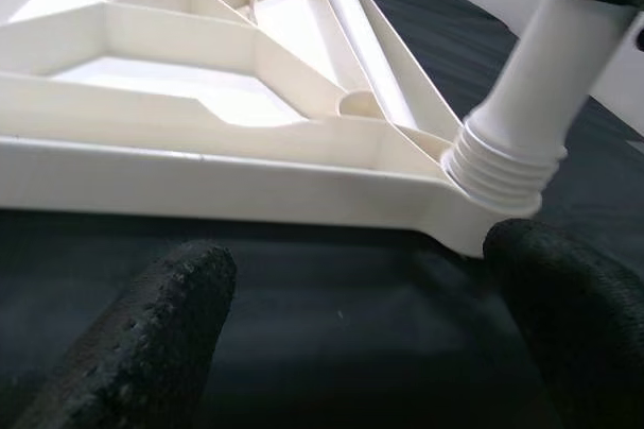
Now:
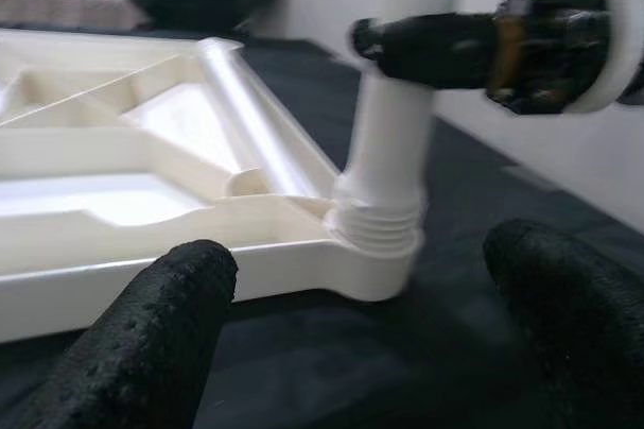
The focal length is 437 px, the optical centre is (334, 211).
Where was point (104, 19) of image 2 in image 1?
out of view
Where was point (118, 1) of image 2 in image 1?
out of view
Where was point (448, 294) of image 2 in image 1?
hidden
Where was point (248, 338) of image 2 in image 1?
[339, 266]
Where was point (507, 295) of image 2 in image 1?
on the gripper
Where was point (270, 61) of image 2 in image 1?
out of view
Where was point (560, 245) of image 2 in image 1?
on the gripper
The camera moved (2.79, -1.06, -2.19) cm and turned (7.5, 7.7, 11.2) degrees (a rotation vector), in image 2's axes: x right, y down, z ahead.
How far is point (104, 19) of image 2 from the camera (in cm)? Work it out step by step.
Same point in image 1: out of view, so can't triangulate
Depth ≈ 102.8 cm
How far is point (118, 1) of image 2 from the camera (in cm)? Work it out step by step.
Same point in image 1: out of view, so can't triangulate
Depth ≈ 102.5 cm
